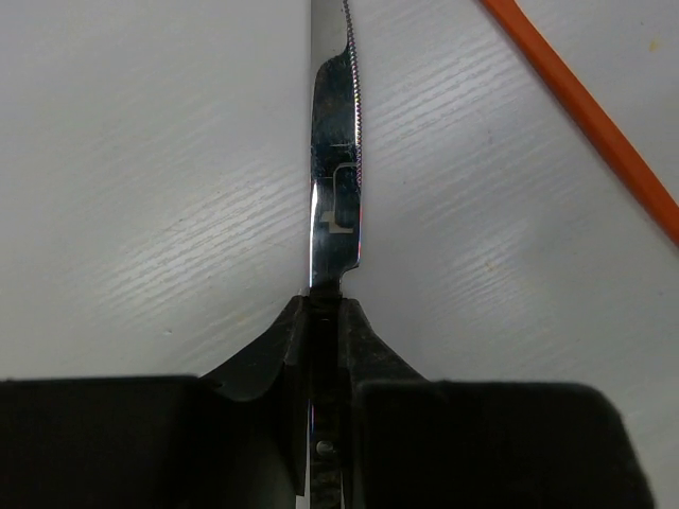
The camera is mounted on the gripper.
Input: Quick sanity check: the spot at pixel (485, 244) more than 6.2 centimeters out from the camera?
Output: yes
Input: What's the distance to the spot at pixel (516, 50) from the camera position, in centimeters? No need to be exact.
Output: 13 centimeters
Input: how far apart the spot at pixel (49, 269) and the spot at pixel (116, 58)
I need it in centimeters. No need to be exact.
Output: 8 centimeters
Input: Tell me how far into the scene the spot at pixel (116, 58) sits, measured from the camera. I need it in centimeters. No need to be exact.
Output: 13 centimeters
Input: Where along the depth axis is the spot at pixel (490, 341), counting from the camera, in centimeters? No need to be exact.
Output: 15 centimeters
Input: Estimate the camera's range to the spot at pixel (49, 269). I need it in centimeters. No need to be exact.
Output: 15 centimeters
